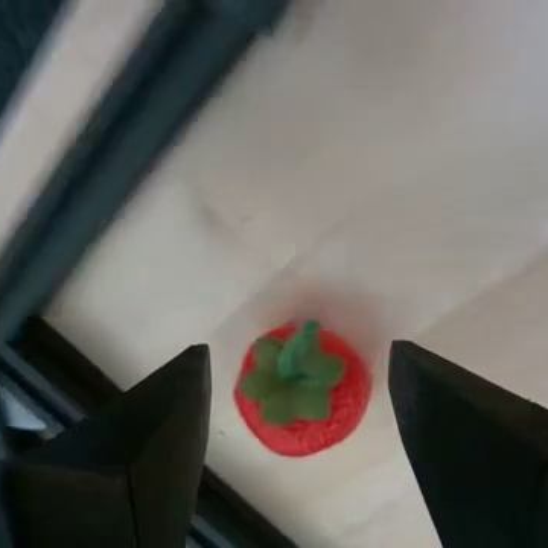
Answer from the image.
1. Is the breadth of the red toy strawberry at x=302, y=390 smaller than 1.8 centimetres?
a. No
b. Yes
a.
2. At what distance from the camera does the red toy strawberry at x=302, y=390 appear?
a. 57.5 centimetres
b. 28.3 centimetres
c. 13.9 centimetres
c.
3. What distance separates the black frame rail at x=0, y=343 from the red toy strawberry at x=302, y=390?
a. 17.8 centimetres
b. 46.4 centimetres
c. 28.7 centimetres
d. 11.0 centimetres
d.
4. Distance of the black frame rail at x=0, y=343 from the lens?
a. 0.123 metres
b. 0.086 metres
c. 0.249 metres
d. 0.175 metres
d.
